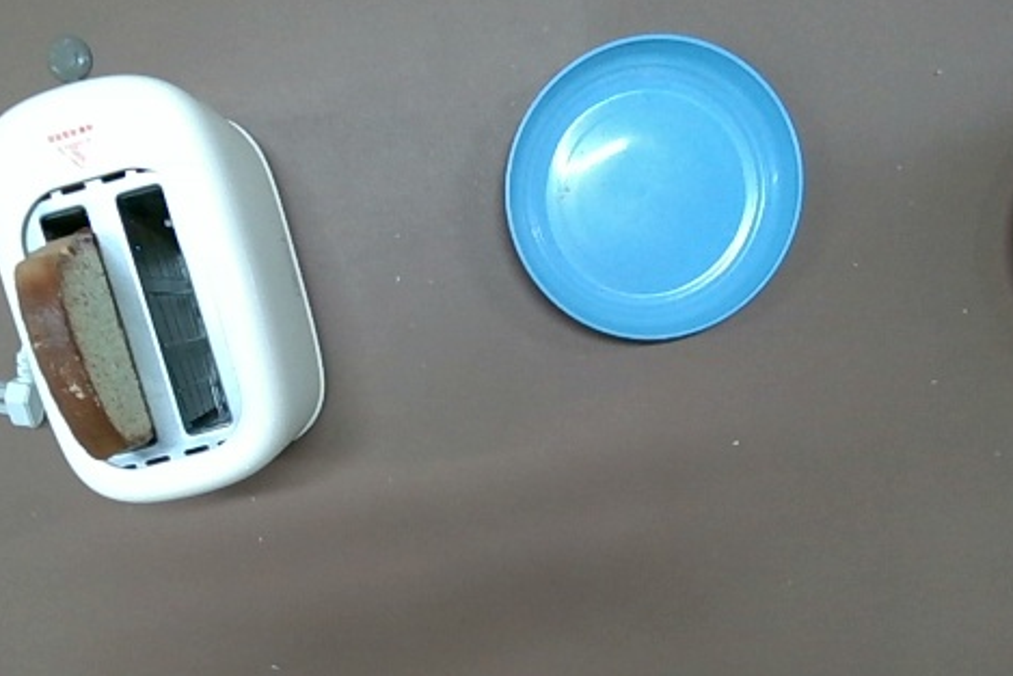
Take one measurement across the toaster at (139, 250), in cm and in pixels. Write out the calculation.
True span ~ 21.7 cm
Opposite edges: (101, 78), (193, 493)
Span in pixels = sqrt((193 - 101)**2 + (493 - 78)**2) = 425 px
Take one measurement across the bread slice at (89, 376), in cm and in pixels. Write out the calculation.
True span ~ 10.1 cm
Opposite edges: (48, 245), (114, 455)
Span in pixels = sqrt((114 - 48)**2 + (455 - 245)**2) = 220 px
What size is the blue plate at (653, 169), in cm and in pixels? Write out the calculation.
True span ~ 19.8 cm
Opposite edges: (654, 35), (654, 338)
Span in pixels = 338 - 35 = 303 px
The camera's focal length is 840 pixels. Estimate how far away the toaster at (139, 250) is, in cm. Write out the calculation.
Depth = focal length * true span / span in pixels = 840 * 21.7 / 425 = 42.9 cm
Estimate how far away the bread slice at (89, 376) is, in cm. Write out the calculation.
Depth = focal length * true span / span in pixels = 840 * 10.1 / 220 = 38.6 cm
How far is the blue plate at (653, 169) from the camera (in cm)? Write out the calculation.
Depth = focal length * true span / span in pixels = 840 * 19.8 / 303 = 54.9 cm
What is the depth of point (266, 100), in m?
0.571
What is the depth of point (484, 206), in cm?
58.1
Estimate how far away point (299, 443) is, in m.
0.607
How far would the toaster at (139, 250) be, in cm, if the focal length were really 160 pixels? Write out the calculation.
Depth = focal length * true span / span in pixels = 160 * 21.7 / 425 = 8.2 cm
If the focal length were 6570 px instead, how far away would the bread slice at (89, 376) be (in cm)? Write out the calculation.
Depth = focal length * true span / span in pixels = 6570 * 10.1 / 220 = 301.6 cm
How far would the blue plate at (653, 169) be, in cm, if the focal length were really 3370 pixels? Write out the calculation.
Depth = focal length * true span / span in pixels = 3370 * 19.8 / 303 = 220.2 cm
